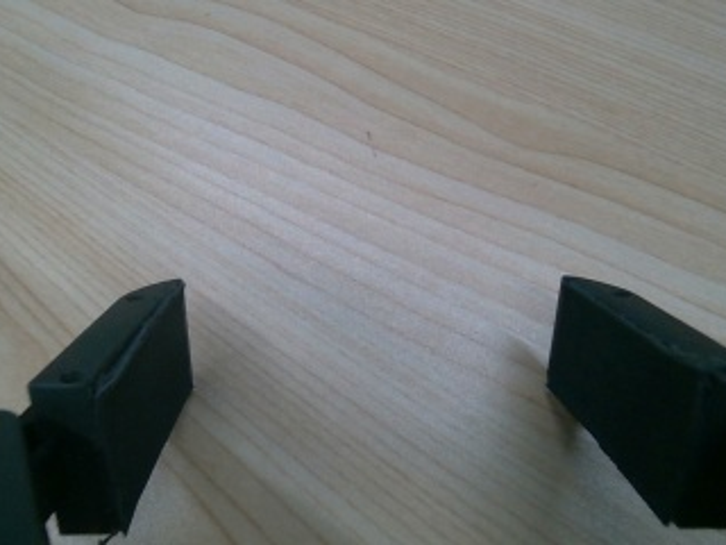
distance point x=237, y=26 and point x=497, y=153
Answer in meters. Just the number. 0.094
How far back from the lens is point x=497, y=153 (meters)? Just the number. 0.137
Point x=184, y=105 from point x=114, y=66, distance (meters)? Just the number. 0.030
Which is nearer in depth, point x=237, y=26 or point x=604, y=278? point x=604, y=278
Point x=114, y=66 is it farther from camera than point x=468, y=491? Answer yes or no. yes
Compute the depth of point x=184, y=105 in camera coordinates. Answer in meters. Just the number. 0.140
